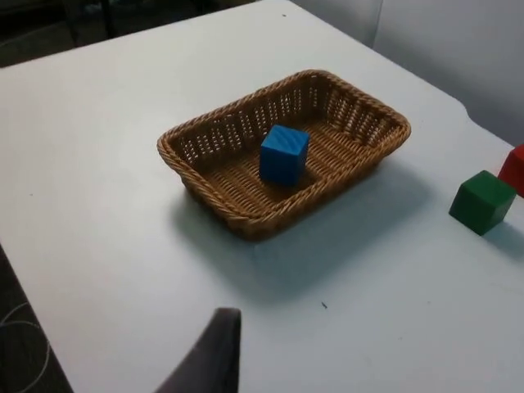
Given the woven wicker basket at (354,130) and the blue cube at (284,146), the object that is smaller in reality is the blue cube.
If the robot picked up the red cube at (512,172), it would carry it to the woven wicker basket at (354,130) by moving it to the left in the frame.
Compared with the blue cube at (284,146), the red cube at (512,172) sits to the right in the photo.
